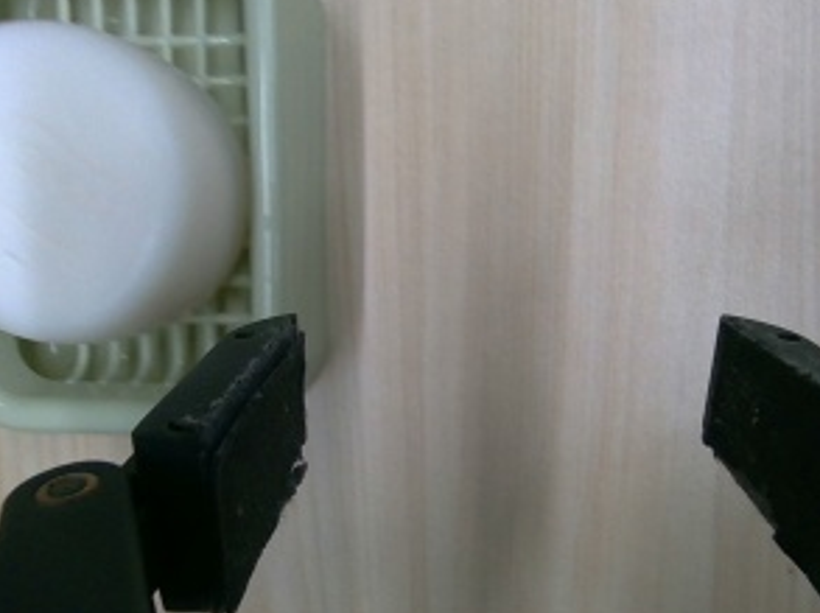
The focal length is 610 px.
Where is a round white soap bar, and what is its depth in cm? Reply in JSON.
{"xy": [68, 172], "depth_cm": 11.6}
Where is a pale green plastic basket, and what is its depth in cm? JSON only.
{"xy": [15, 373], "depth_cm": 15.2}
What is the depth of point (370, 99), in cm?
16.3
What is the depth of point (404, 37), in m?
0.161
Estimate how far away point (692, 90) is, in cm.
15.8
